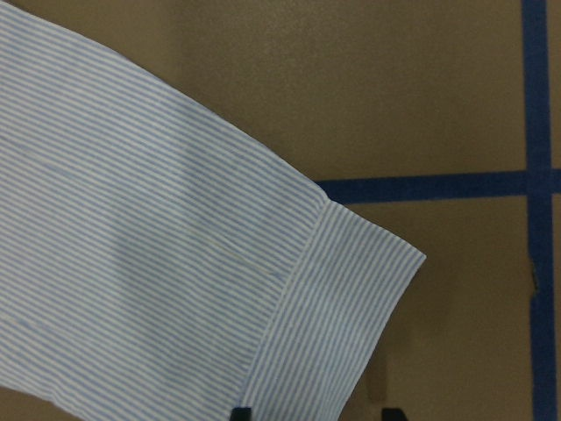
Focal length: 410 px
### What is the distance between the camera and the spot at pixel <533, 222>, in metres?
0.162 m

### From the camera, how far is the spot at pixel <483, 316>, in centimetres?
16.4 cm

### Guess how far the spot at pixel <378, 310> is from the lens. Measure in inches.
6.4 in

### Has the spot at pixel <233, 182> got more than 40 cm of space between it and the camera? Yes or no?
no

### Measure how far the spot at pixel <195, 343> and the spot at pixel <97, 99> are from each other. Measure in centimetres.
10.7 cm

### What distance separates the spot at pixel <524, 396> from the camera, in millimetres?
164 mm

